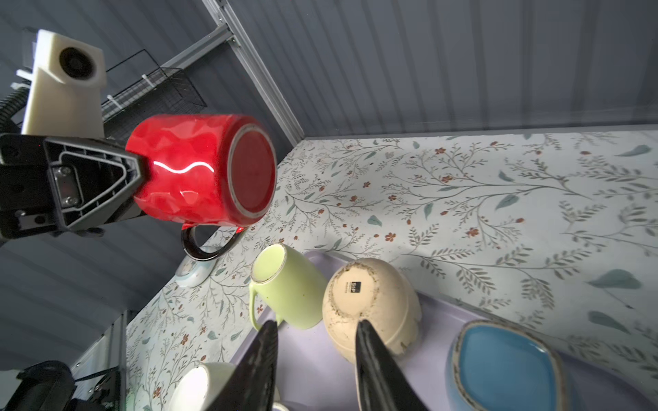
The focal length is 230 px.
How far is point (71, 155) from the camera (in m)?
0.168
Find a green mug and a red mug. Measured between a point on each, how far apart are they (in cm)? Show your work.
Green mug: at (289, 281), depth ≈ 28.5 cm
Red mug: at (211, 156), depth ≈ 14.9 cm
Difference across the image ≈ 12.5 cm
Depth difference = 28.5 - 14.9 = 13.6 cm
Total distance = √(difference across the image² + depth difference²) = √(12.5² + 13.6²) = 18.5 cm
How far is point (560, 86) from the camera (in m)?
0.326
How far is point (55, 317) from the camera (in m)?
0.560
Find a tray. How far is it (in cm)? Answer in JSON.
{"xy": [316, 381], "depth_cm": 27.4}
